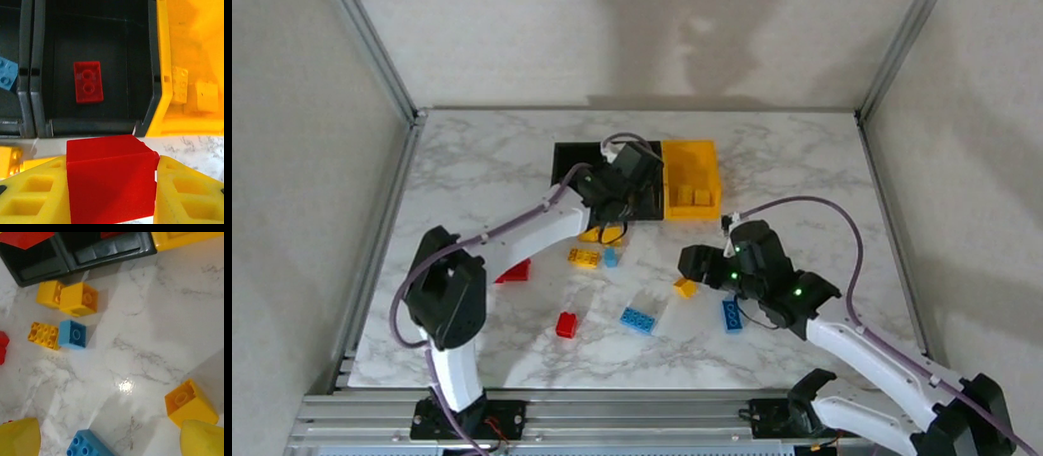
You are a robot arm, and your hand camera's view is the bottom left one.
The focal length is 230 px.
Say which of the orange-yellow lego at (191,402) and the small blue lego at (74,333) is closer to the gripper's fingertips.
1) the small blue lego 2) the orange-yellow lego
2
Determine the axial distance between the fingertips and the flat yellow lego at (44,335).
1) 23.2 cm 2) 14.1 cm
1
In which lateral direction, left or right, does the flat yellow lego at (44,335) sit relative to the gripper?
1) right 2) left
2
